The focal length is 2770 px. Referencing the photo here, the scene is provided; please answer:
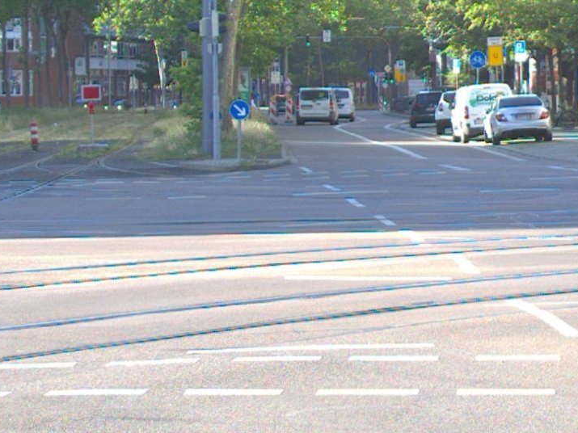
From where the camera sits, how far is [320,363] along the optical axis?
15.9 meters

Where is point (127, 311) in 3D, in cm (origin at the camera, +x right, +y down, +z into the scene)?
(-117, 69, 2026)

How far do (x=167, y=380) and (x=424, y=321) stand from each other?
4052mm

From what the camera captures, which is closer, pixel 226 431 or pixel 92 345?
pixel 226 431

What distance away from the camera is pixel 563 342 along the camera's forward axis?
17054 millimetres

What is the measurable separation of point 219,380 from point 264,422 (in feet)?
6.15

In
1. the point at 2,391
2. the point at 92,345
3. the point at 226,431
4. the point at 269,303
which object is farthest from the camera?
the point at 269,303

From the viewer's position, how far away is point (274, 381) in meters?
15.0

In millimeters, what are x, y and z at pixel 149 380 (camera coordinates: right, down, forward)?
(-756, 884, 15178)

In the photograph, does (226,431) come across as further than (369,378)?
No

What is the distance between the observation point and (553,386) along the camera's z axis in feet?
48.1

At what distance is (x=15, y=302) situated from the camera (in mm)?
20863

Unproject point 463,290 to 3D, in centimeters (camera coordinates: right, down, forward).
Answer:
(136, 57, 2163)

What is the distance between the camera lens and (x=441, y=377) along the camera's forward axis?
1514cm

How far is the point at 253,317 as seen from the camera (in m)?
19.5

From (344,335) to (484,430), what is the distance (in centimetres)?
527

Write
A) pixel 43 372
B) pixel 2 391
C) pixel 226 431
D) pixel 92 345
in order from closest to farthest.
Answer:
pixel 226 431
pixel 2 391
pixel 43 372
pixel 92 345

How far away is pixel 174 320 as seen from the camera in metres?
19.4

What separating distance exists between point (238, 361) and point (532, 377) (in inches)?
78.0

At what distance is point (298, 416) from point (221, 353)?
3429 mm

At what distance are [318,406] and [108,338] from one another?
185 inches

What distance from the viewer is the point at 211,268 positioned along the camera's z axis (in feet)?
82.7

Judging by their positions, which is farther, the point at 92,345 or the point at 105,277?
the point at 105,277
